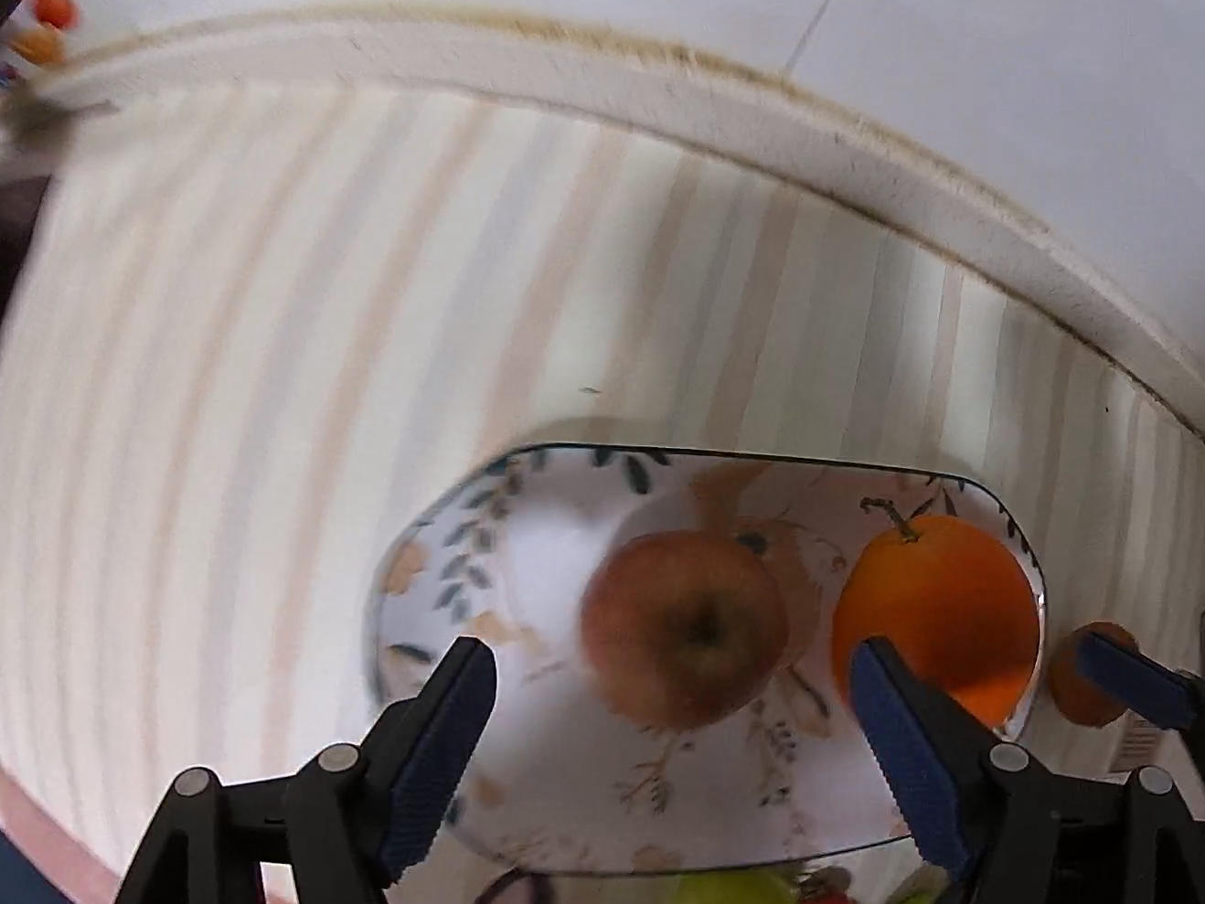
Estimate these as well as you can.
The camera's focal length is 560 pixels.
### What is the direct line distance between the orange @ (937, 582) and the leaf-patterned plate @ (566, 789)? Reply in plain English.
Around 0.152 meters.

### What's the apple @ (683, 615)'s width? Reply in plain English.
I'd estimate 0.058 meters.

### Please tell me the depth of the leaf-patterned plate as seen from the camera. Reply in plain English.
Estimated at 0.189 meters.

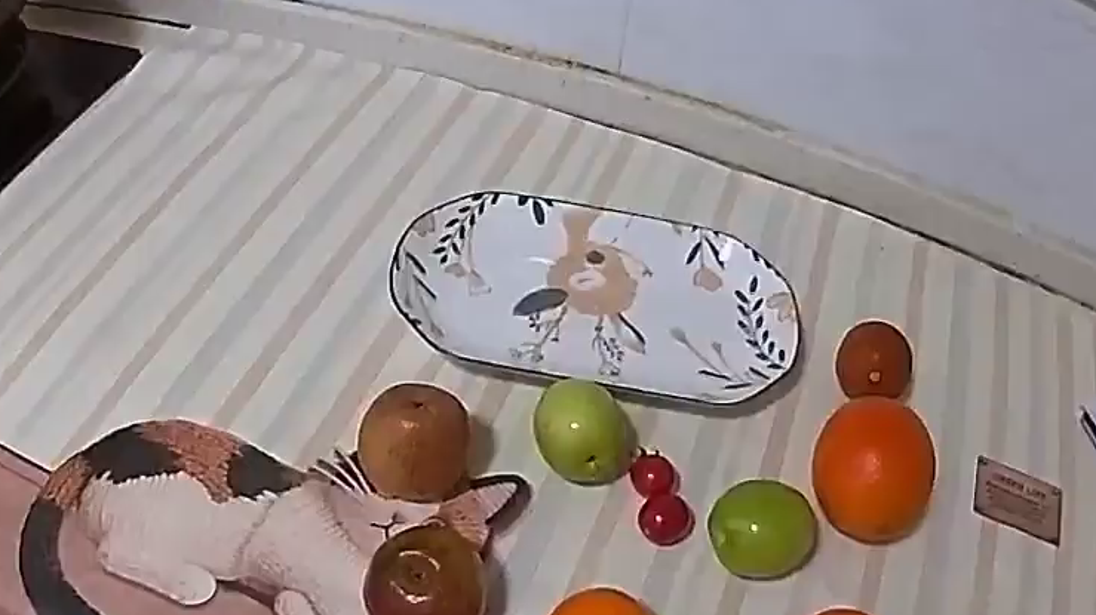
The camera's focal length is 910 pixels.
### What is the direct line distance between the leaf-patterned plate @ (522, 282) and the apple @ (580, 429)? Reply in plain English.
Around 0.152 meters.

### Please tell me the depth of the leaf-patterned plate as seen from the camera. Reply in plain English.
Estimated at 0.624 meters.

